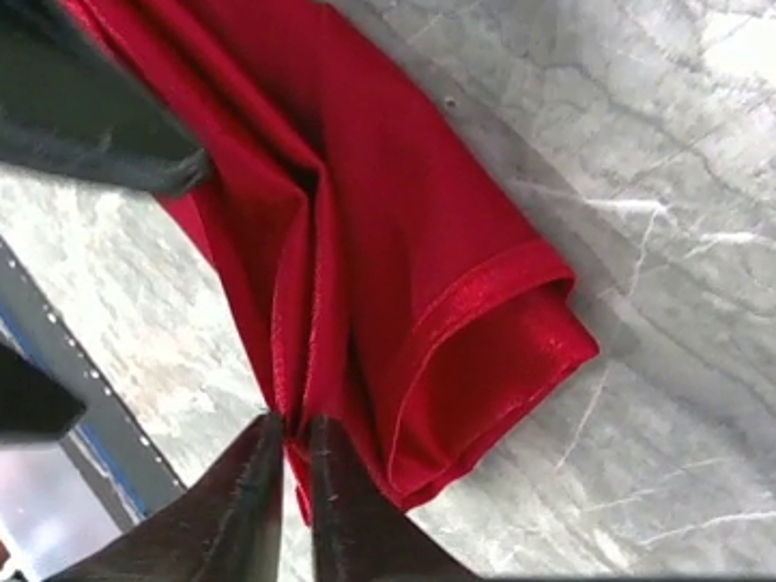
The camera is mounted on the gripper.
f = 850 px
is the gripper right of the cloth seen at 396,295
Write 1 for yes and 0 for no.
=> 0
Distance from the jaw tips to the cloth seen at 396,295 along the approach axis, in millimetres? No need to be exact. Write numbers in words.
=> thirty-one millimetres
